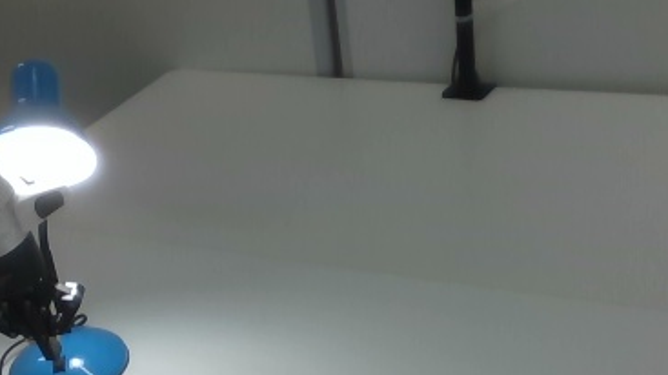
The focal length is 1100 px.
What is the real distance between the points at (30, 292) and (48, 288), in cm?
2.1
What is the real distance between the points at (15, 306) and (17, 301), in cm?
0.8
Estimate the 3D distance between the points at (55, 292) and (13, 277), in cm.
5.9
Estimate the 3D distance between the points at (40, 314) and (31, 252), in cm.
8.2
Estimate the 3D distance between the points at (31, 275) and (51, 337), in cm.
10.7
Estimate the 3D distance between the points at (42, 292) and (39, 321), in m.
0.040
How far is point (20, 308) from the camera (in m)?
1.165
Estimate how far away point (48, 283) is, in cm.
113.9
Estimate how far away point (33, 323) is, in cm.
117.2
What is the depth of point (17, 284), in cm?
110.9
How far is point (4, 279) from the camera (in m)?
1.099
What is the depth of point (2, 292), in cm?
111.0
